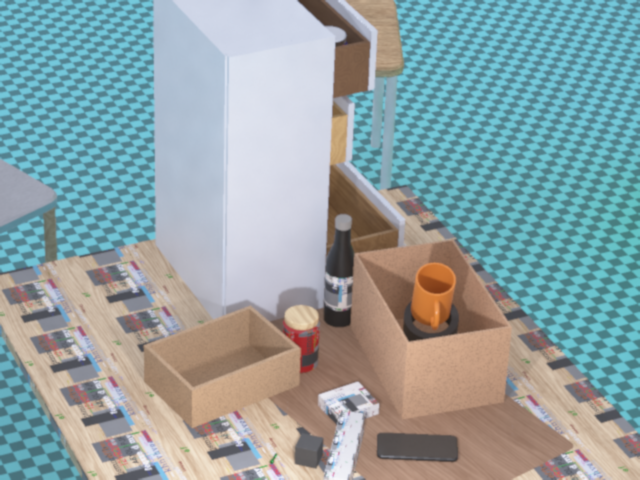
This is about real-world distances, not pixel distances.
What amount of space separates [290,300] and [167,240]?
1.018 feet

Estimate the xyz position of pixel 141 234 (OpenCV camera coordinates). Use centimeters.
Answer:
(-46.3, -1.4, 532.6)

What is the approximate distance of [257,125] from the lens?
3726 mm

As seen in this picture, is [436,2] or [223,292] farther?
[436,2]

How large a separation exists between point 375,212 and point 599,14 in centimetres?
258.4

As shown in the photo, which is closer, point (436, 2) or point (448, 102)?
point (448, 102)

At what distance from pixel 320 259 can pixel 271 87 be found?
1.373 ft

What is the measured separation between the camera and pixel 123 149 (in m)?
5.685

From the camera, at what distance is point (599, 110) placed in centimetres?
596.6

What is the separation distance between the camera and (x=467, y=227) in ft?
17.750

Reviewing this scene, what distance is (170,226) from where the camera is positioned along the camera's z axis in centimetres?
408.7

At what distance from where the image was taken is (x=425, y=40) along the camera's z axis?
6298 mm

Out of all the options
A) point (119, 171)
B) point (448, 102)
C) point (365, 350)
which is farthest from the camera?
point (448, 102)

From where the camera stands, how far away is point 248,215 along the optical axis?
3.823 m

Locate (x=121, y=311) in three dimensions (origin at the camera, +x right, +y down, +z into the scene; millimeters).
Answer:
(-386, 139, 3993)

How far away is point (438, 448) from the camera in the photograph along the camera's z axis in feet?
12.000

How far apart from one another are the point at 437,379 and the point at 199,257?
56.2 cm
